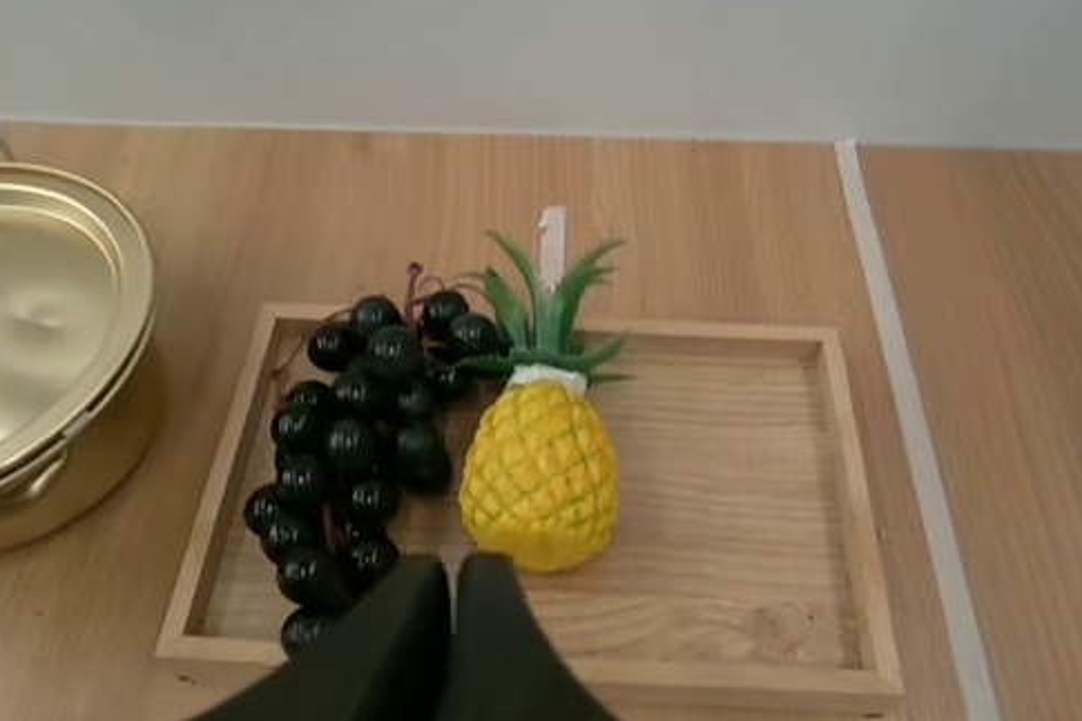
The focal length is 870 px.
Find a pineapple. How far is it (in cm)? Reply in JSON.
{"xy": [541, 465], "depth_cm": 29.7}
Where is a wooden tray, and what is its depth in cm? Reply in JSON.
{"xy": [735, 592], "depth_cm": 33.1}
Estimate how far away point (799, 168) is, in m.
0.48
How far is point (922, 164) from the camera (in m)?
0.48
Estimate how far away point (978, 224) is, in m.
0.46
